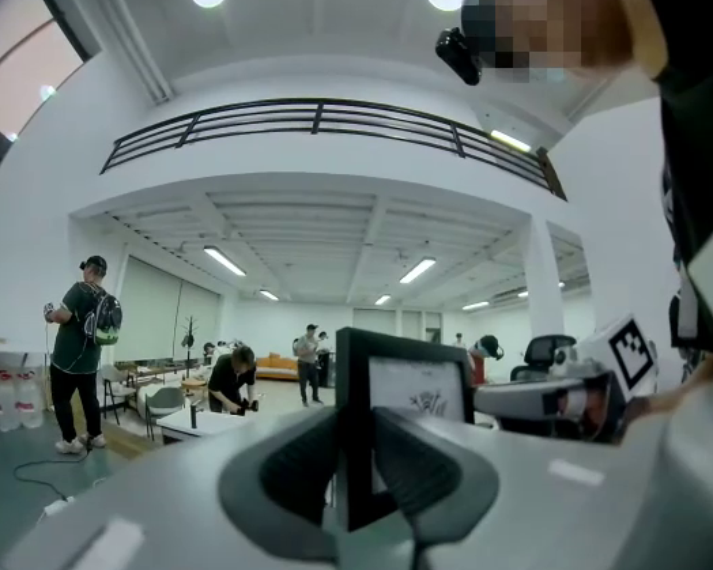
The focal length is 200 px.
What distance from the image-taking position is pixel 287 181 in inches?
61.21

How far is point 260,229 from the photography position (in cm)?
276.0

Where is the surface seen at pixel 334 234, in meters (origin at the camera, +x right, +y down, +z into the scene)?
(-0.324, -0.740, 2.966)

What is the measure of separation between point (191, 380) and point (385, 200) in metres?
4.586

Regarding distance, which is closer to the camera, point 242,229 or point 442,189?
point 442,189

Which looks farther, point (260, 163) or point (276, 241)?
point (276, 241)

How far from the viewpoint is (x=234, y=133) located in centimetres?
177.2

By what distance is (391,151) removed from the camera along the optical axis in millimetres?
1614

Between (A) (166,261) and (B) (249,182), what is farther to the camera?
(A) (166,261)

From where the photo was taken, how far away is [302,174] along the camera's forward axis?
1.494 meters

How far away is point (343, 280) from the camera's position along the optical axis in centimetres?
510.6

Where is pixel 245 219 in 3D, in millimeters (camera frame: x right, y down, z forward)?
(-1465, -898, 2506)

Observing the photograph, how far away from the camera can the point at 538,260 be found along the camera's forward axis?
1633mm

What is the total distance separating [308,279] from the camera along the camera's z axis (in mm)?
5051

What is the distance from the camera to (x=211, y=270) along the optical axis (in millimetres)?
4447

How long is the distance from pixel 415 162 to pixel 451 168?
0.341 meters

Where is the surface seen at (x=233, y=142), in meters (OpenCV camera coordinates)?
(-1.090, -1.320, 1.515)

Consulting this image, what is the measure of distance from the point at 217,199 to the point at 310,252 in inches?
68.45

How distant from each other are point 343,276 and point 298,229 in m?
2.118

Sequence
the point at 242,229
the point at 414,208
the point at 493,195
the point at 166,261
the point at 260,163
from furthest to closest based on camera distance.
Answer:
the point at 166,261
the point at 242,229
the point at 414,208
the point at 493,195
the point at 260,163

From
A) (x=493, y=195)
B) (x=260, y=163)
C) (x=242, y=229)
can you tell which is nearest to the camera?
(x=260, y=163)

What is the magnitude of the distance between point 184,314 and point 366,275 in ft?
14.883

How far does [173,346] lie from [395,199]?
532.0 centimetres
